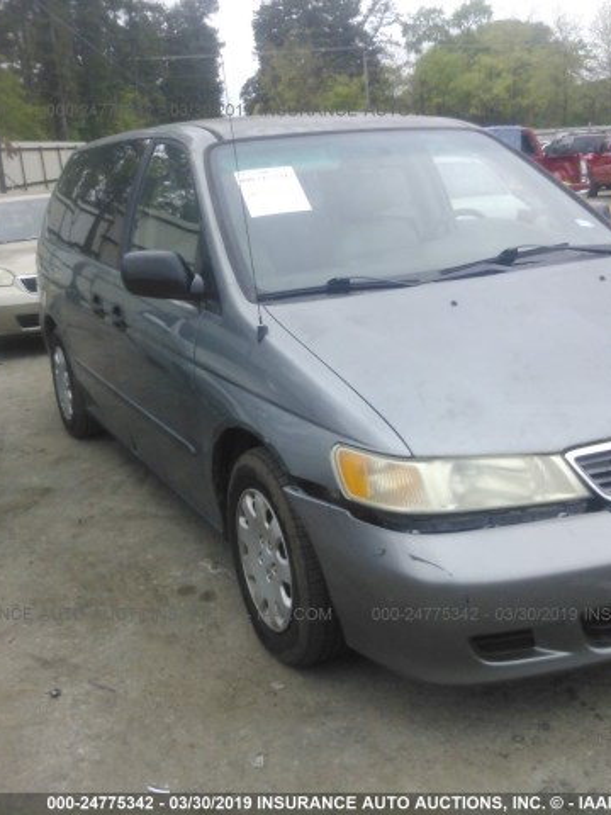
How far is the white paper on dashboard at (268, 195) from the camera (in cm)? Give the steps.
Edge pixels: (234, 173), (312, 209)
Real size ≈ 32.2 cm
Apparent size = √((312 − 234)² + (209 − 173)²) = 86 px
Focal length ≈ 920 px
Distance = focal length × real size ÷ apparent size = 920 × 32.2 ÷ 86 = 344.5 cm
